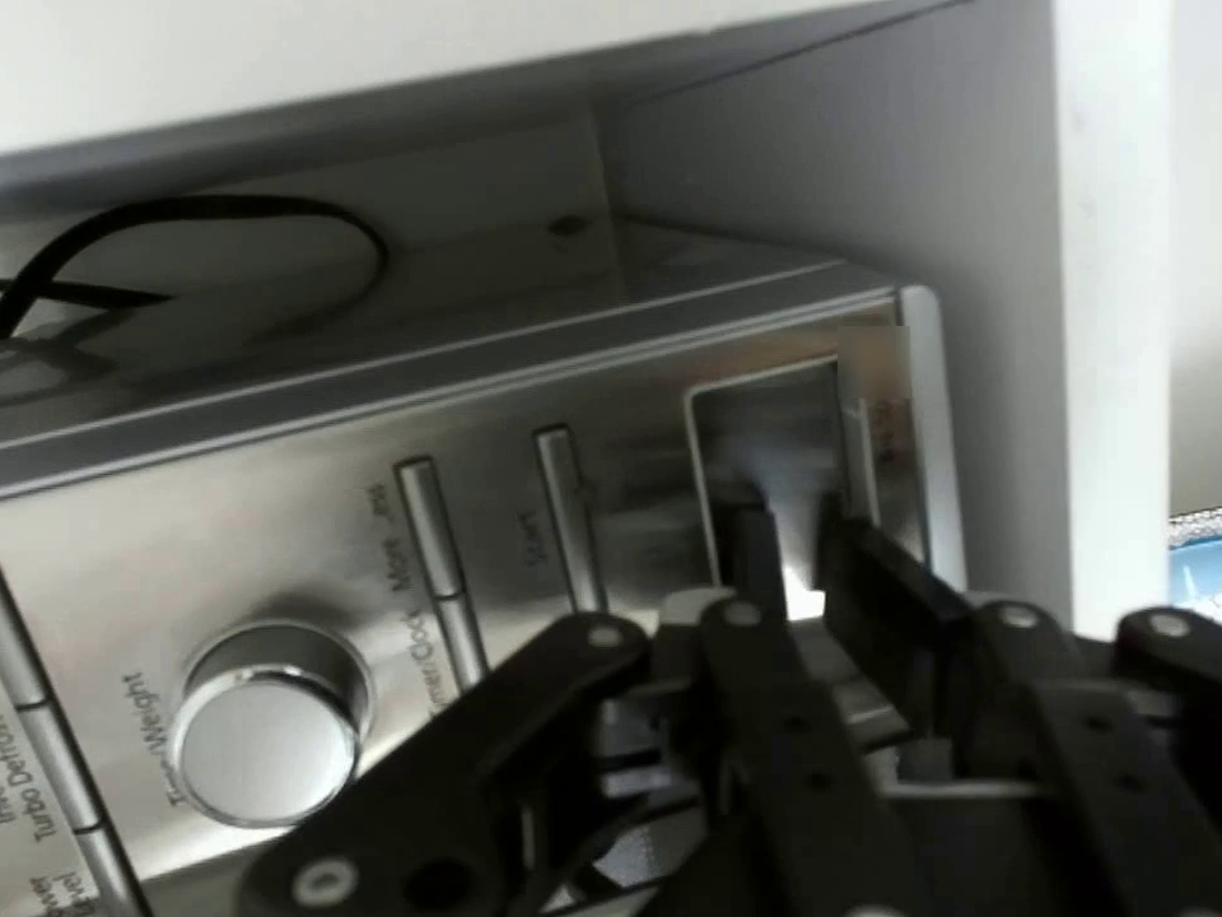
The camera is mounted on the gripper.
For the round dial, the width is 25 millimetres.
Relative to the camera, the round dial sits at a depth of 129 millimetres.
